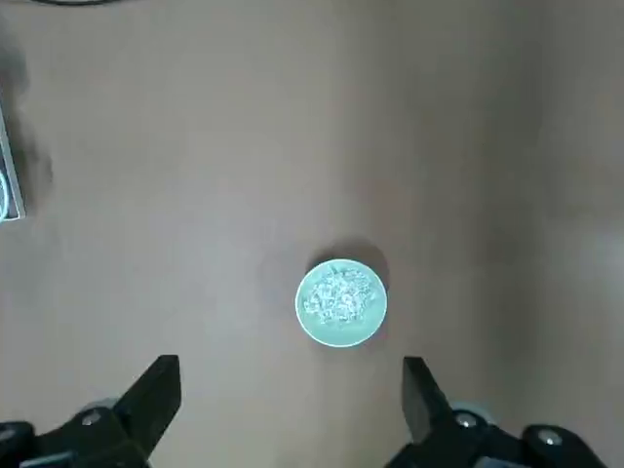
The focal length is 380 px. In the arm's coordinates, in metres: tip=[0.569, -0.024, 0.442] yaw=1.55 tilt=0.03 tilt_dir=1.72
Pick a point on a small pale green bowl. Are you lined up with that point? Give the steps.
Small pale green bowl: pixel (347, 335)
Where the gripper would land: (305, 237)
Offset right in the picture ≈ 0.066 m
Offset up in the picture ≈ -0.152 m
Picture right, in the arm's axes = (cos(yaw), sin(yaw)) = (cos(1.55), sin(1.55)) = (0.021, 1.000)
Picture up, in the arm's axes = (-sin(yaw), cos(yaw)) = (-1.000, 0.021)
Move = offset right × picture right + offset up × picture up = 0.066 × (0.021, 1.000) + (-0.152) × (-1.000, 0.021) = (0.153, 0.063) m
New position = tip + move = (0.569, -0.024) + (0.153, 0.063) = (0.722, 0.039) m
Distance to move = √(0.153² + 0.063²) = 0.165 m
Lined up (within 0.02 m)? 0.165 ≥ 0.02, so no
